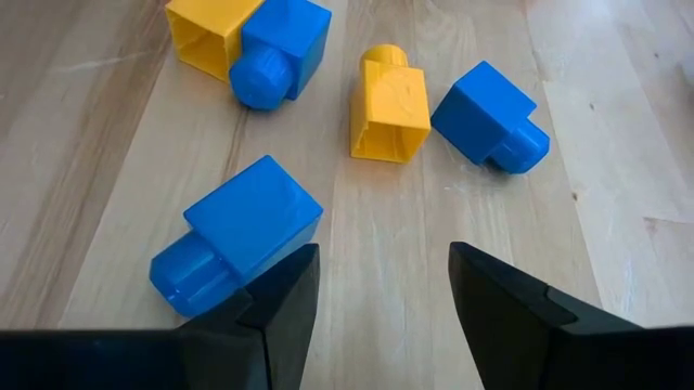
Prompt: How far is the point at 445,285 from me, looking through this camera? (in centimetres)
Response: About 16.0 centimetres.

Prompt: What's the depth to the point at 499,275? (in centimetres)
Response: Looks like 8.2 centimetres.

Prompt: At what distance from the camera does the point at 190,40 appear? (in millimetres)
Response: It's roughly 171 millimetres from the lens.

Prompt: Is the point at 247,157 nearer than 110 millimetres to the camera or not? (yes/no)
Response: no

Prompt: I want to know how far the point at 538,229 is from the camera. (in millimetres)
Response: That's 186 millimetres.

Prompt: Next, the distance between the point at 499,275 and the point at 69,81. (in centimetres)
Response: Straight line: 19.7 centimetres.

